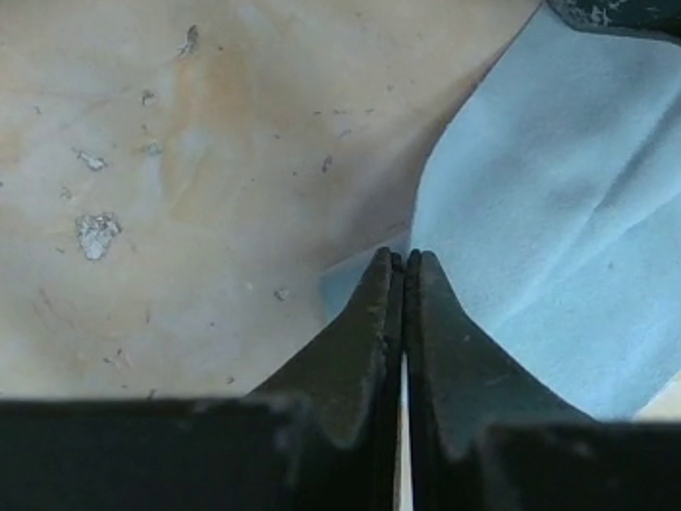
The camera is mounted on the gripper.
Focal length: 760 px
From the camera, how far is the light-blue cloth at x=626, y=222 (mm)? 166 mm.
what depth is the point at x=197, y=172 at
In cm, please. 15.6 cm.
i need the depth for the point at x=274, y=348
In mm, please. 160 mm.
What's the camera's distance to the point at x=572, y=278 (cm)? 16.6 cm.
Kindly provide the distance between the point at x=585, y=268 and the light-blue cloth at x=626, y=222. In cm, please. 1.4 cm.
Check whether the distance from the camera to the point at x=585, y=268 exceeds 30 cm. No.
